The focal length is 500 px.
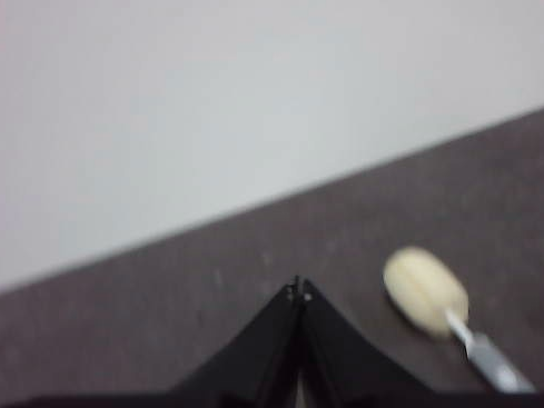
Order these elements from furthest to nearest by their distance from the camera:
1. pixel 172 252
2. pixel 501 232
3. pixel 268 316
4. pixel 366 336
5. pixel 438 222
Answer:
1. pixel 172 252
2. pixel 438 222
3. pixel 501 232
4. pixel 366 336
5. pixel 268 316

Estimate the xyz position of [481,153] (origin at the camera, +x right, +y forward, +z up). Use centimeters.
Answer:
(32.3, 76.4, 7.7)

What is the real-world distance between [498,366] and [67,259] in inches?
24.52

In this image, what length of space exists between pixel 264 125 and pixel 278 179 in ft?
0.299

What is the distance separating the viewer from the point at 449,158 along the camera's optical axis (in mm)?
784

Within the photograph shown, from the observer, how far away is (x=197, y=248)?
2.381 ft

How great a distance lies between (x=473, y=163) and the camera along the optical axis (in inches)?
29.17

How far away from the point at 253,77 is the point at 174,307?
351 mm

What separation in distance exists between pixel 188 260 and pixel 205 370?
62.0 cm

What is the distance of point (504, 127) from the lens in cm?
84.5

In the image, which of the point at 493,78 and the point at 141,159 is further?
the point at 493,78

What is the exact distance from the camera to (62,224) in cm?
74.9

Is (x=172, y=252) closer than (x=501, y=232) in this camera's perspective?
No

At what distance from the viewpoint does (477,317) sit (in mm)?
432

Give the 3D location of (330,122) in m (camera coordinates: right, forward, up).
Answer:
(0.093, 0.793, 0.129)

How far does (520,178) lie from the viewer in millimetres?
653

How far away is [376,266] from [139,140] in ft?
1.277

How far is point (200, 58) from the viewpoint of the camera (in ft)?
2.359

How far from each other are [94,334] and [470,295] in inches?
16.14

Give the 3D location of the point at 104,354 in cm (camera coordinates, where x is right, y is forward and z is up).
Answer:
(-17.5, 54.4, -15.7)

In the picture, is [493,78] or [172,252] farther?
[493,78]

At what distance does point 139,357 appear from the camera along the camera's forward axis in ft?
1.705

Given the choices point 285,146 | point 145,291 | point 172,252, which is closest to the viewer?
point 145,291
